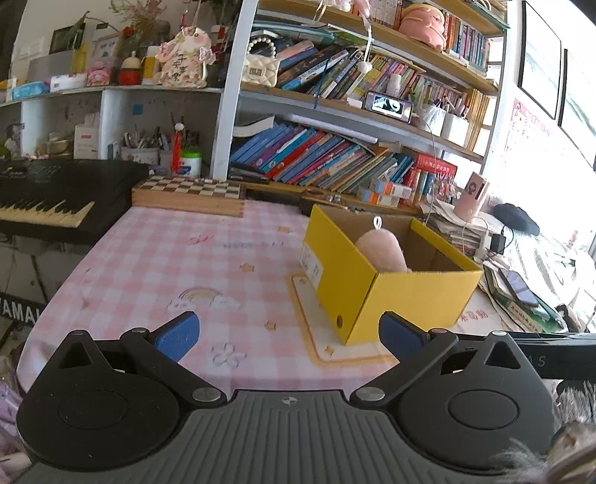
Of the spot at (48, 264) and the spot at (384, 277), the lower depth value goes to the spot at (384, 277).
From the lens, the spot at (214, 55) is about 60.3 cm away.
As far as I can tell, the spot at (414, 331) is 10.3 cm from the camera.
The camera's distance to the spot at (223, 383) comes out to 26.5 cm.
The z-distance from the camera to the spot at (308, 374) is 29.4 cm.
distance from the spot at (308, 374) to the spot at (189, 179) is roughly 59.4 cm
The spot at (189, 179) sits 69.8 cm from the camera.
Measured point to point, the spot at (414, 331) and the spot at (214, 55) are 78.7 cm apart.
